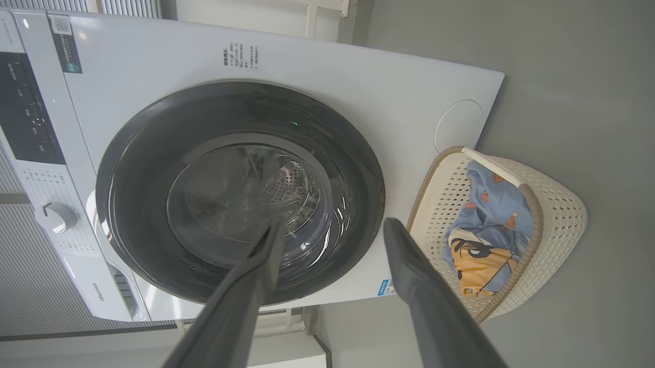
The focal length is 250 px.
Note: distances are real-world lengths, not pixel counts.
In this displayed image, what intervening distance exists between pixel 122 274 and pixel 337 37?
4.171 ft

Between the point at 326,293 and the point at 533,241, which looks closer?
the point at 533,241

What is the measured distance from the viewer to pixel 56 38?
291 mm

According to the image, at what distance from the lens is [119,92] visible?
1.114 feet

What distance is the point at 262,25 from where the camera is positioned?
112.5 centimetres

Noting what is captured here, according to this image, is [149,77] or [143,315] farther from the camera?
[143,315]

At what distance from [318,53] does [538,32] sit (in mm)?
384

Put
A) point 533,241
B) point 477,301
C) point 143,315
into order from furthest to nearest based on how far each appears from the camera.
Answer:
point 143,315 → point 477,301 → point 533,241

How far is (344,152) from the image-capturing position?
1.357 feet

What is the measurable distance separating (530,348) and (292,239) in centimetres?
49.9

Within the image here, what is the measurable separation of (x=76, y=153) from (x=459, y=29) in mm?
800

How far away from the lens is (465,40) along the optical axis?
56.4cm

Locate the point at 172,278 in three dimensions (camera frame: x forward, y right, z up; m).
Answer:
(0.483, -0.295, -0.145)

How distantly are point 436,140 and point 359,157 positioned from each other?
0.181 meters

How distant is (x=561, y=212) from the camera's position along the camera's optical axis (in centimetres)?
31.2

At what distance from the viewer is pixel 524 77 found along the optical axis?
0.437 meters

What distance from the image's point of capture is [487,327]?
1.706 ft

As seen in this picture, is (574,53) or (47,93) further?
(574,53)

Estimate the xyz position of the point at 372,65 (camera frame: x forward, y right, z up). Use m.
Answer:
(0.391, 0.074, 0.216)

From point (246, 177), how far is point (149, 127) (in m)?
0.181

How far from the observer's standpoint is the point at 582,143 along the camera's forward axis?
14.04 inches

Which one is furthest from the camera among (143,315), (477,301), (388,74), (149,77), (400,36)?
(400,36)

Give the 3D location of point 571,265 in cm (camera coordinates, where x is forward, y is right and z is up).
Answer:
(37.0, 37.9, -9.6)
